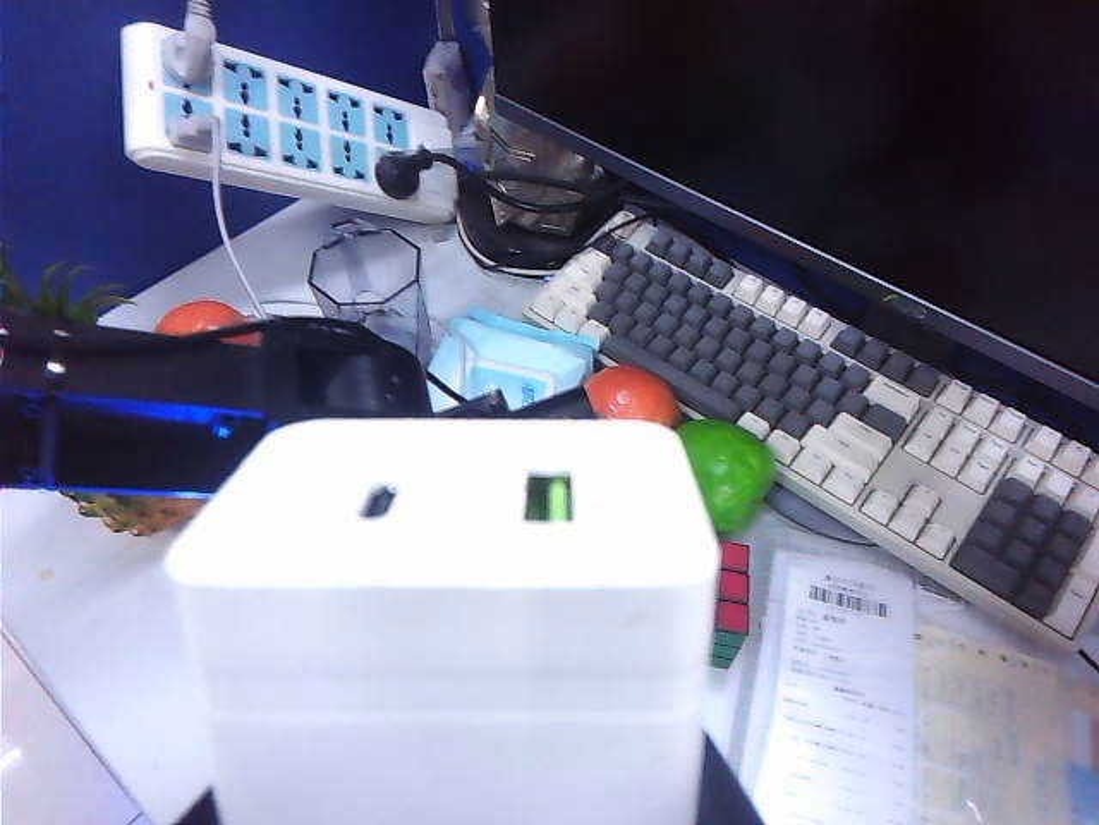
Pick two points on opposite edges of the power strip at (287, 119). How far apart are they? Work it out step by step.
Actual size: about 10.4 cm
Edges: (273, 193), (298, 68)
Apparent size = sqrt((298 - 273)^2 + (193 - 68)^2) = 127 px
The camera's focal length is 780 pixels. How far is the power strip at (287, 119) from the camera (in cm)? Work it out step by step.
Depth = focal length * actual size / apparent size = 780 * 10.4 / 127 = 63.9 cm
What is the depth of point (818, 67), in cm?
37.5
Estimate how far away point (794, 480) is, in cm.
54.0
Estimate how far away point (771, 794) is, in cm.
44.1
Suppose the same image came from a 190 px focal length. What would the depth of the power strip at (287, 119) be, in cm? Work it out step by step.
Depth = focal length * actual size / apparent size = 190 * 10.4 / 127 = 15.6 cm
